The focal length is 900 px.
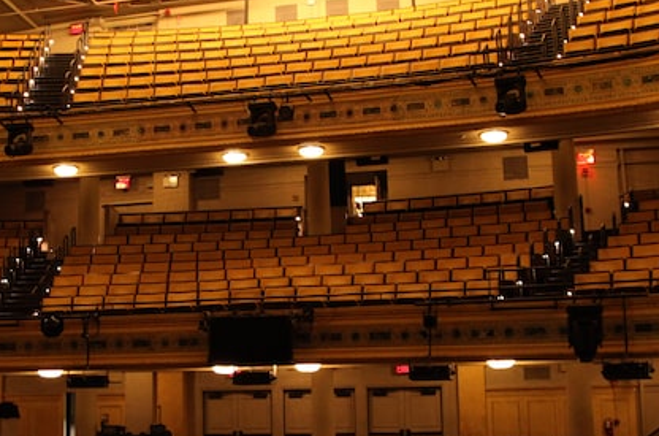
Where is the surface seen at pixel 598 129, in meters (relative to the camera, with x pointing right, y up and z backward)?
(3.99, 1.32, -14.14)

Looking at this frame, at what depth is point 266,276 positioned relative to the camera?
13669 mm

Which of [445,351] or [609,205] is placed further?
[609,205]

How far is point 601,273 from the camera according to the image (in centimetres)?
1262

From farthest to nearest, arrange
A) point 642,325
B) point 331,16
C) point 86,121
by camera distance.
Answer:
1. point 331,16
2. point 86,121
3. point 642,325

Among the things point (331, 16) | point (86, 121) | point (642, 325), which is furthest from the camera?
point (331, 16)

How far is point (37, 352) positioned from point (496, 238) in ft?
24.0

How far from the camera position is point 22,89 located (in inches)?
628

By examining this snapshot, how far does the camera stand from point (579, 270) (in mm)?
13092

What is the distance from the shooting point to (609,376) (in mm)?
11553

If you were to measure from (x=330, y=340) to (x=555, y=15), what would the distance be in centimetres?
741

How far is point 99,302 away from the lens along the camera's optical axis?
1329cm

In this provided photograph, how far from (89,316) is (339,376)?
7.30m

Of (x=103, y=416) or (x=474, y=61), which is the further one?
(x=103, y=416)

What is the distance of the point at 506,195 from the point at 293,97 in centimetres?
672

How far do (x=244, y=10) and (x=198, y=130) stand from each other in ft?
20.0

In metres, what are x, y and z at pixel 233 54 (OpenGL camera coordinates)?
(-1.78, 3.00, -16.57)

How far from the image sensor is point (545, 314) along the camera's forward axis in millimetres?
12229

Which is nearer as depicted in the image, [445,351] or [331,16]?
[445,351]

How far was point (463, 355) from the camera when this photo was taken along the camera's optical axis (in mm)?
12317

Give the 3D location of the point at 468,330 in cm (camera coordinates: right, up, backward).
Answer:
(185, -152, -1239)

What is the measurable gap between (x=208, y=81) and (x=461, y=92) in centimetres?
438

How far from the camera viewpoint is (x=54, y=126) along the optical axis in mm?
14469
